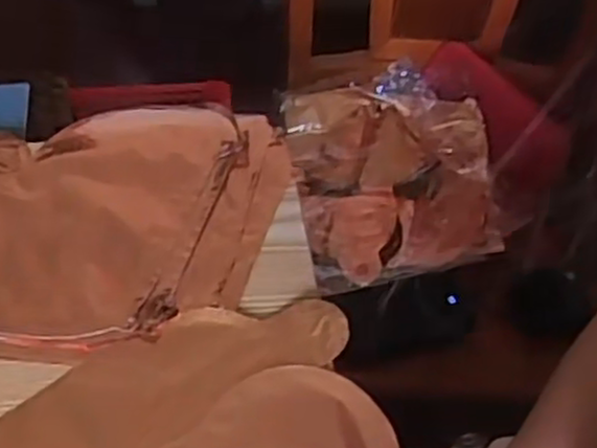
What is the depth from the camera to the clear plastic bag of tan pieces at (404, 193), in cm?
94.8
